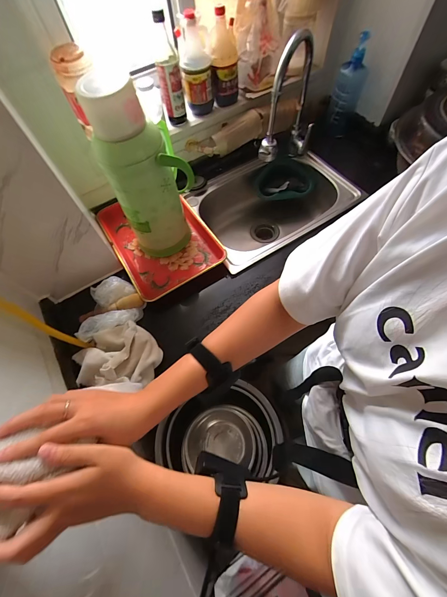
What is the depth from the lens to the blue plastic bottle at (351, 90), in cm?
87.5
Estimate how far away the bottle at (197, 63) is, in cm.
76.3
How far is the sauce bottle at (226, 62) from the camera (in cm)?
78.1
